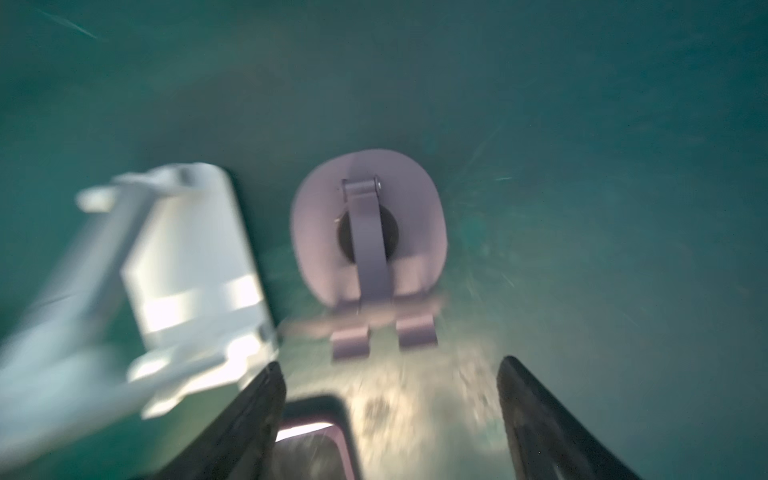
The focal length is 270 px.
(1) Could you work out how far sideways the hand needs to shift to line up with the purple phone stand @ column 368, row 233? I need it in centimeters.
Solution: 0.7 cm left.
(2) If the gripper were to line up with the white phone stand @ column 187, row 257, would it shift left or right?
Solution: Left.
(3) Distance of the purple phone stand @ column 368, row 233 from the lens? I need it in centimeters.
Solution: 13.8 cm.
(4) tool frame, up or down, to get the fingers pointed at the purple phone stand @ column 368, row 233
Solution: Up.
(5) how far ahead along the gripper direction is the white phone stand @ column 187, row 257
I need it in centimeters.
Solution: 6.2 cm.
